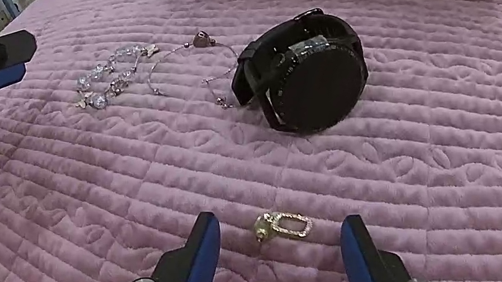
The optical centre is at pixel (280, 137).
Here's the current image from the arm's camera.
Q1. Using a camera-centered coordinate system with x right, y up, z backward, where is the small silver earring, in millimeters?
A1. (2, -36, -133)

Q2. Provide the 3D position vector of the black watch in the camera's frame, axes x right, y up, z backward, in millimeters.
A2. (13, 22, -150)

